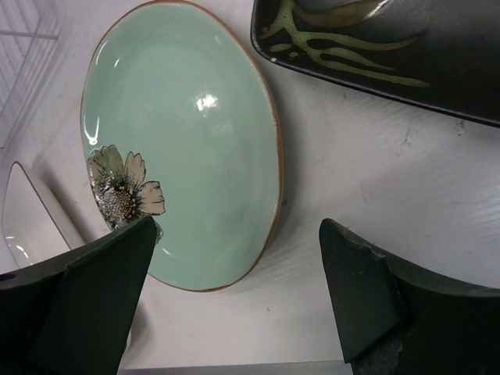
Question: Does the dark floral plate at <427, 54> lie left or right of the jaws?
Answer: right

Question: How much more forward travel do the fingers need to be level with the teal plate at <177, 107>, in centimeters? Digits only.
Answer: 10.6

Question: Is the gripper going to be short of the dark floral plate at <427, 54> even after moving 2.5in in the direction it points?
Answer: No.

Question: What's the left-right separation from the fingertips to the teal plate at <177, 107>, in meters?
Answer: left: 0.047

